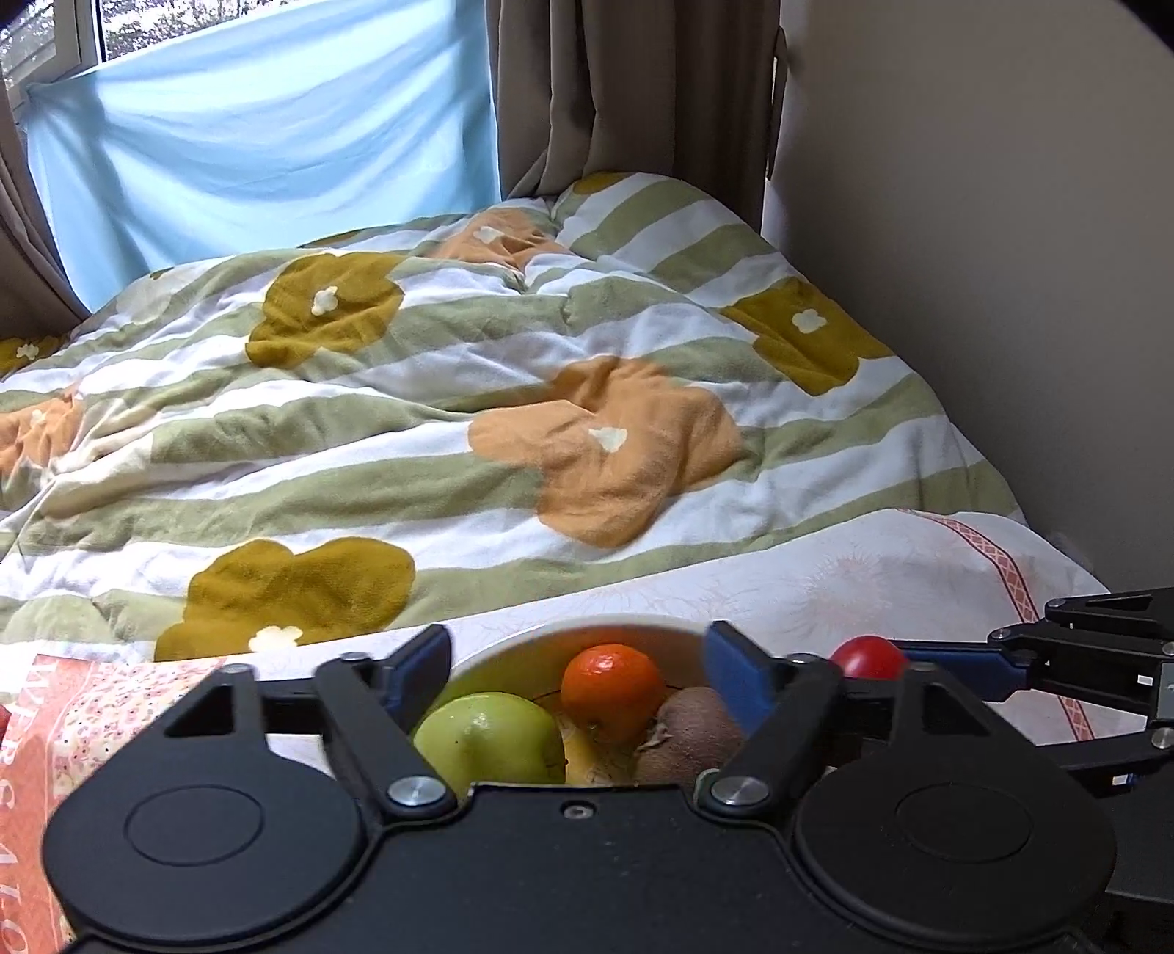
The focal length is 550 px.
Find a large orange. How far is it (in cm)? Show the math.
Location: (613, 690)
Edge pixels: (582, 727), (643, 653)
Span in pixels = √((643 - 582)² + (727 - 653)²) = 96 px
Real span ≈ 3.5 cm
Distance = focal length · real span / span in pixels = 550 · 3.5 / 96 = 20.1 cm
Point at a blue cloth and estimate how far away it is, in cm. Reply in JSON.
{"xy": [283, 127], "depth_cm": 86.8}
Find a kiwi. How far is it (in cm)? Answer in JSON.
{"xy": [695, 737], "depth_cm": 16.8}
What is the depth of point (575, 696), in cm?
18.9
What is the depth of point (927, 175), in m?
0.649
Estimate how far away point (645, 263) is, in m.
0.835
